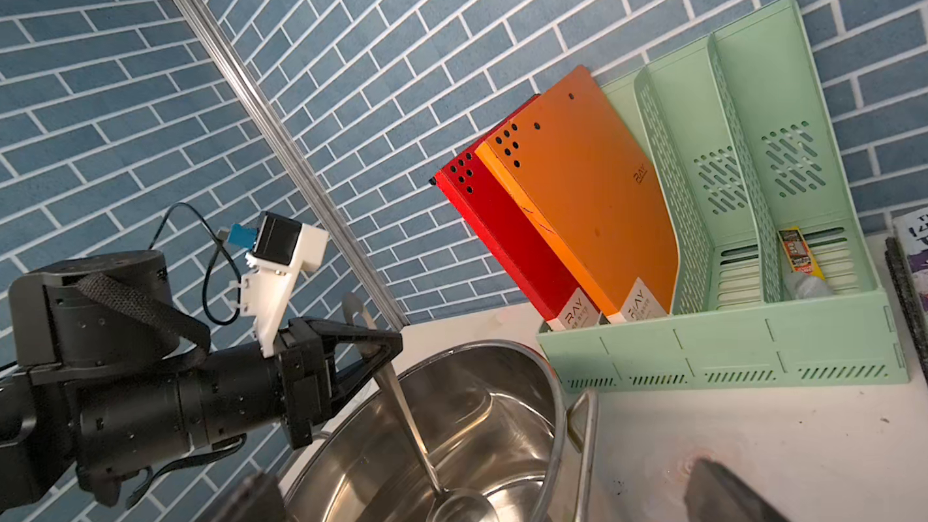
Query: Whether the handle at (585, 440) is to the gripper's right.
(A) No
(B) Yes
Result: (B) Yes
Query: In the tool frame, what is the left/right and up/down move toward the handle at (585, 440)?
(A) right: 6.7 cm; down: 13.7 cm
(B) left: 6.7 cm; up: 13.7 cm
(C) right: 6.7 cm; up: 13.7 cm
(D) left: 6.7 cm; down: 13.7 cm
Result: (A) right: 6.7 cm; down: 13.7 cm
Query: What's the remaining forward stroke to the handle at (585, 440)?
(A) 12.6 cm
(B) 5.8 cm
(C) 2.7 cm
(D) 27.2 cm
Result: (A) 12.6 cm
